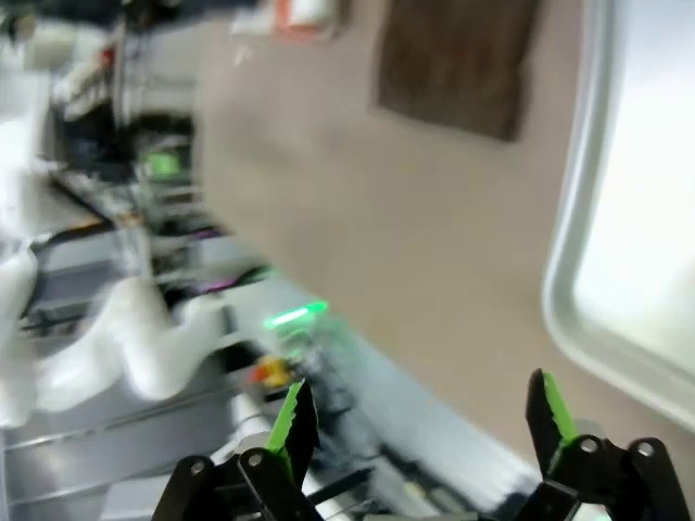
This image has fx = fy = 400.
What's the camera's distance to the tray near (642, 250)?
21.3 cm
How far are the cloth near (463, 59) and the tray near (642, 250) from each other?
19.9 cm
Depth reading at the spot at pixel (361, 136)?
40.8 cm
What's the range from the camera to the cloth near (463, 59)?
27.8 cm
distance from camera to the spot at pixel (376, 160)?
39.6 cm
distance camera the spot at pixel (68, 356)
55.9 cm
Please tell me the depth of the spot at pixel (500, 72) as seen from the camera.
25.6 cm
